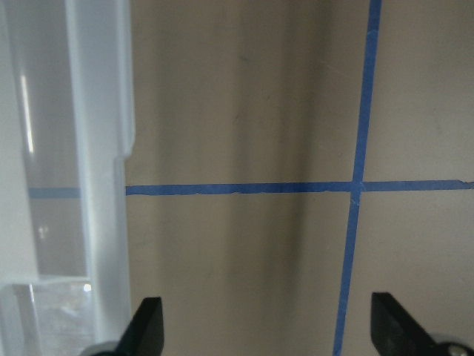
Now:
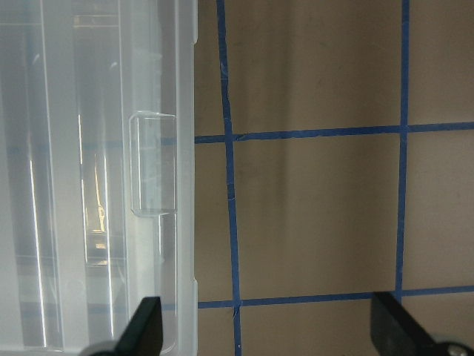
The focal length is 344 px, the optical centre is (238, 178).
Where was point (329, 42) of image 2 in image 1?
[253, 57]
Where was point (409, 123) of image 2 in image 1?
[364, 179]
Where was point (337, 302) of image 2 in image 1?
out of view
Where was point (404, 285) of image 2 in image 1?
out of view
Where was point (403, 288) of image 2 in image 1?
out of view
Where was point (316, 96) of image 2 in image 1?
[232, 136]
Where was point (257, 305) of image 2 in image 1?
out of view
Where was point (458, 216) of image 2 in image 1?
[418, 296]
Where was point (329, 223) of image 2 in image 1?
[248, 303]
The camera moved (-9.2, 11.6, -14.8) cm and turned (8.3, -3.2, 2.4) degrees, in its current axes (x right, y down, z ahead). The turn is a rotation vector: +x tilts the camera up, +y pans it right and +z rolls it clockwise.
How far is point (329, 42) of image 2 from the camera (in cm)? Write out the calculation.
Same point in image 1: (253, 57)
Lens distortion: small
With the camera's turn undone = (253, 57) rotated by (-8.3, 3.2, -2.4) degrees = (267, 109)
Parallax in y = 109 - 42 = 67 px
Pixels from centre = 109 - 178 = -69 px
Depth = (focal length · move down - pixels from centre · move ahead) / parallax = (344 · 11.6 - (-69) · (-14.8)) / 67 = (3990.4 - 1021.2) / 67 = 2969.2 / 67 = 44.3 cm
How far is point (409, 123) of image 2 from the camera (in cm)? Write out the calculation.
Same point in image 1: (364, 179)
Lens distortion: small
With the camera's turn undone = (364, 179) rotated by (-8.3, 3.2, -2.4) degrees = (389, 224)
Parallax in y = 224 - 123 = 101 px
Pixels from centre = 224 - 178 = 46 px
Depth = (focal length · move down - pixels from centre · move ahead) / parallax = (344 · 11.6 - 46 · (-14.8)) / 101 = (3990.4 - (-680.8)) / 101 = 4671.2 / 101 = 46.2 cm
